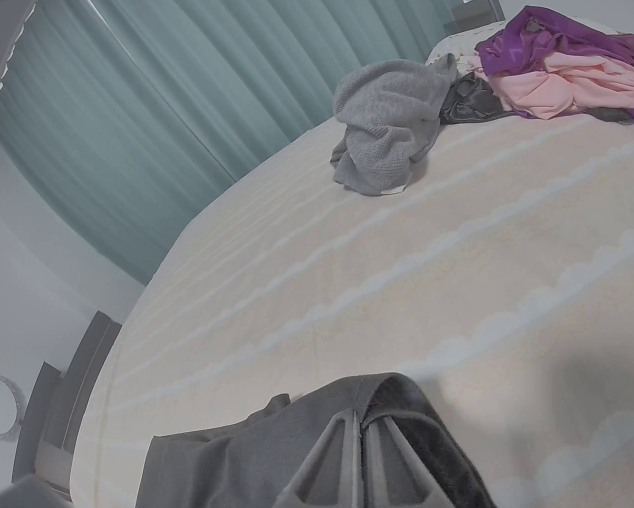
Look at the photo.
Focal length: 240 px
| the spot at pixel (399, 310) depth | 145 mm |
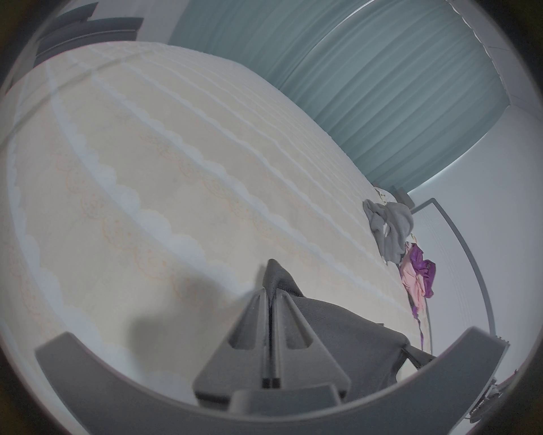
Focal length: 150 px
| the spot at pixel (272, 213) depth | 152 mm |
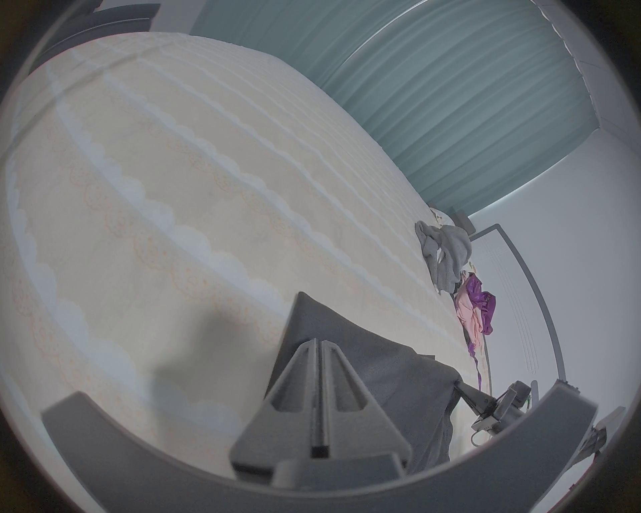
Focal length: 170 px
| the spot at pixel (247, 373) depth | 79 mm |
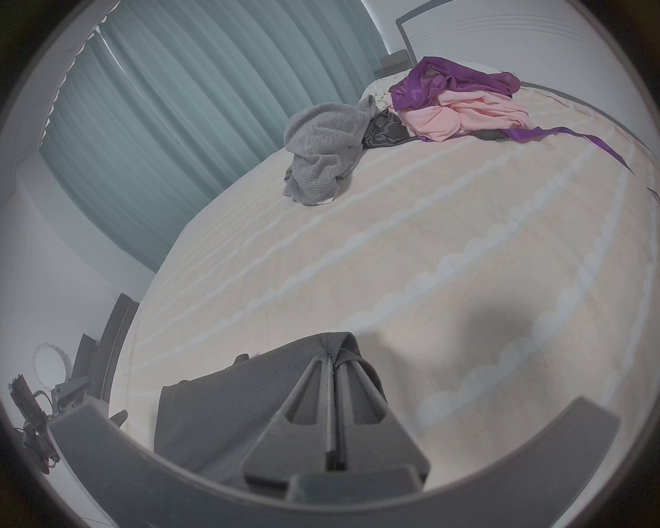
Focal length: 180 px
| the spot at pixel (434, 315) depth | 107 mm |
